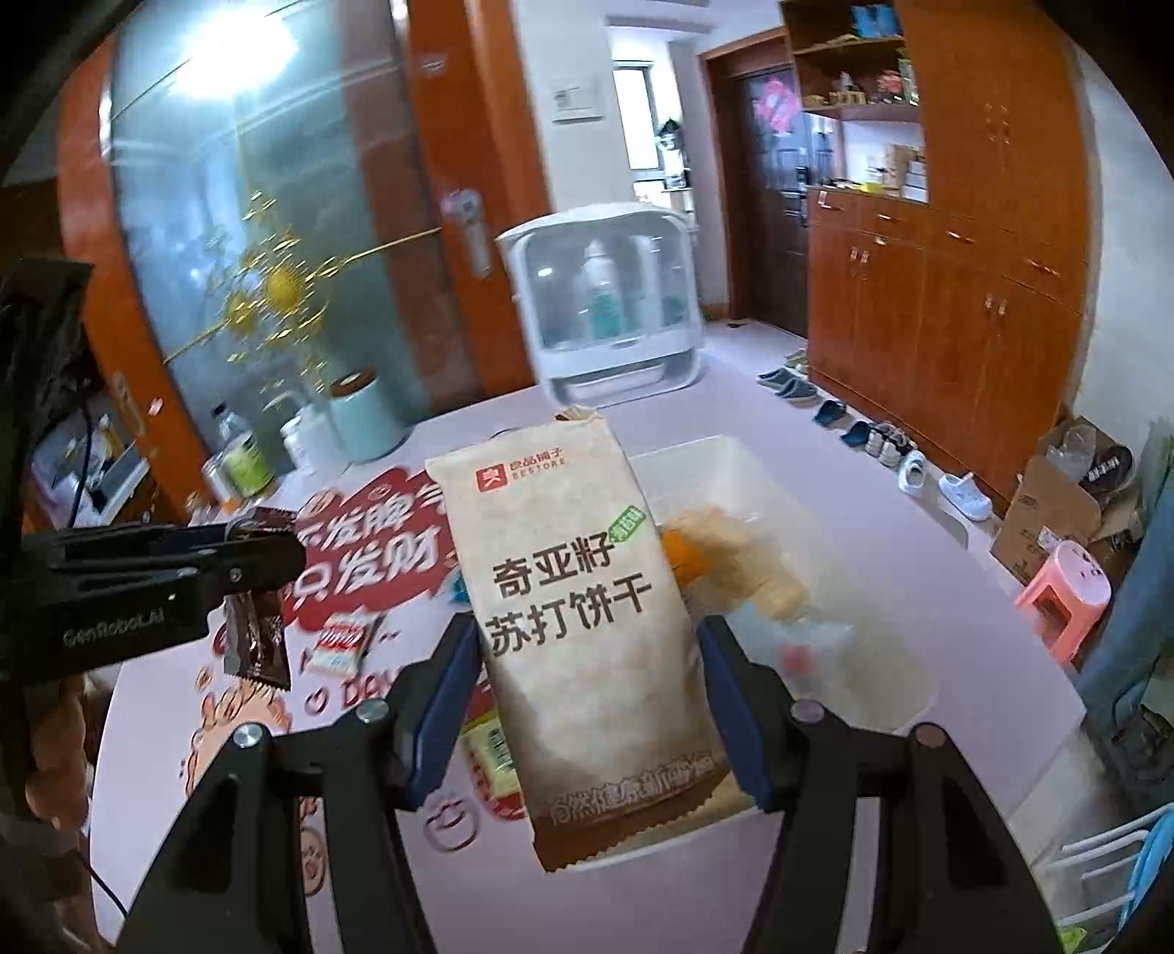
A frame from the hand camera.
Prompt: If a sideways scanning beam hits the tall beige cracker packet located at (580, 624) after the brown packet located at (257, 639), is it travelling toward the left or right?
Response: right

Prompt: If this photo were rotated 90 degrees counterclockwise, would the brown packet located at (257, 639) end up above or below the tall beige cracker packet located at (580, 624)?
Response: below

